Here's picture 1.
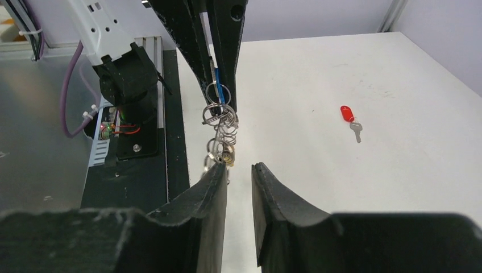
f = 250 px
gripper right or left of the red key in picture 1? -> Left.
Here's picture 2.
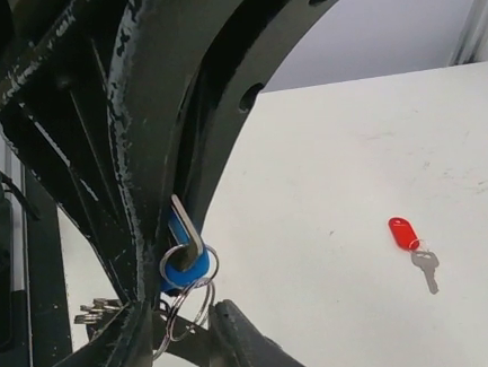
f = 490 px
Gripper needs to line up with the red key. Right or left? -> Right.
